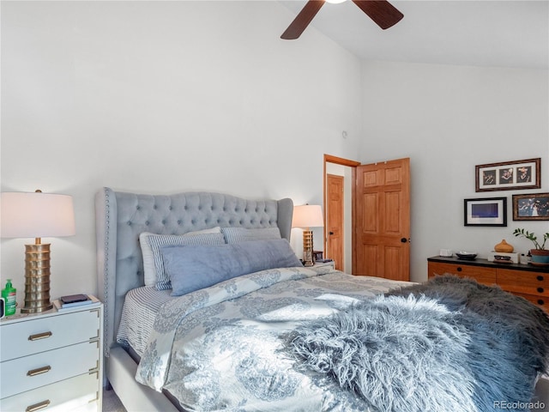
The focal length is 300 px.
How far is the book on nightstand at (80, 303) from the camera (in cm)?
186.3
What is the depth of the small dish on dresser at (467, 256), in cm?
353.7
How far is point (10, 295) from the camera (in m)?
1.690
